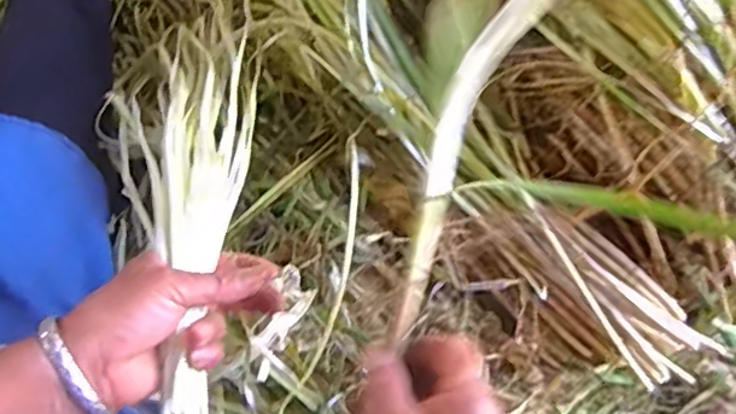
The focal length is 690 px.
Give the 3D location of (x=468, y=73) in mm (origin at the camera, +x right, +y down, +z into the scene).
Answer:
(60, -81, 424)

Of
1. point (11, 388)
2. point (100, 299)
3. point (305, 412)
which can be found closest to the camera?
point (11, 388)

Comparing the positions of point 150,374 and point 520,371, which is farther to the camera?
point 520,371

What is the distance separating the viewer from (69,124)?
71.2 centimetres

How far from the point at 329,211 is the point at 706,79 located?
300 mm

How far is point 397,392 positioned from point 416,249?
0.087m

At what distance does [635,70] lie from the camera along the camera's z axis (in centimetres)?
53.7

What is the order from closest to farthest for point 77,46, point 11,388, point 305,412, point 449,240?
point 11,388 → point 305,412 → point 449,240 → point 77,46

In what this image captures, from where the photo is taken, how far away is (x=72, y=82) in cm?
70.4

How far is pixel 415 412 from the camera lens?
0.365 m

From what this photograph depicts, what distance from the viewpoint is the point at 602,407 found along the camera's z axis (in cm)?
59.7

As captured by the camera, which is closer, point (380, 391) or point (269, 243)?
point (380, 391)

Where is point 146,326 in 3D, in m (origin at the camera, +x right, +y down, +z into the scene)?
(-0.128, 0.069, 0.386)

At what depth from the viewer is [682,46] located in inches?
20.64

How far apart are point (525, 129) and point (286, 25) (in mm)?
227

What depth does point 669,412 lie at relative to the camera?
0.634 m

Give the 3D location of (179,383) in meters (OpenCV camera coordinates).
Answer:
(-0.113, 0.105, 0.399)

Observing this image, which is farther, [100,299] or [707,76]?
[707,76]

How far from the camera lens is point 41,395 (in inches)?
14.03

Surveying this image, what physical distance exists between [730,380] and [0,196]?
0.641 metres

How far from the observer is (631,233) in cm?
60.3

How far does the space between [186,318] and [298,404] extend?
0.146 metres

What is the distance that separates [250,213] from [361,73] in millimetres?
152
